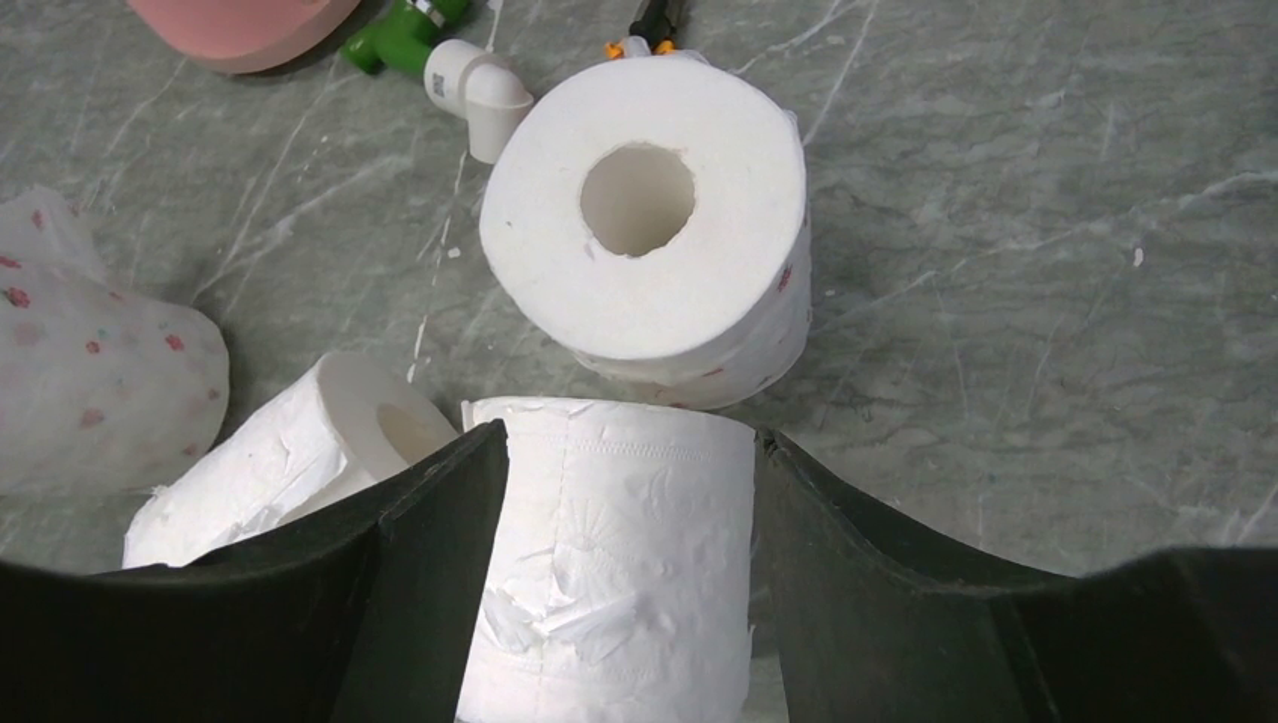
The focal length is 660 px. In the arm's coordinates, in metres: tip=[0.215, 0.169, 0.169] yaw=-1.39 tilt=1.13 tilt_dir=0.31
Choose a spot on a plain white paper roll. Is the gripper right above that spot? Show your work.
Plain white paper roll: at (348, 428)
Spot straight below the gripper: (687, 464)
Gap right in the image ≈ -0.129 m
Gap up in the image ≈ 0.016 m
Image right, in the arm's axes = (cos(yaw), sin(yaw)) = (cos(-1.39), sin(-1.39)) = (0.180, -0.984)
Image up, in the arm's axes = (-sin(yaw), cos(yaw)) = (0.984, 0.180)
Move = gap right * image right + gap up * image up = -0.129 * (0.180, -0.984) + 0.016 * (0.984, 0.180) = (-0.007, 0.130) m
Target = tip + move = (0.215, 0.169) + (-0.007, 0.130) = (0.208, 0.299) m
Distance to move = sqrt((-0.007)^2 + 0.130^2) = 0.130 m
Lined up (within 0.02 m)? 0.130 >= 0.02, so no
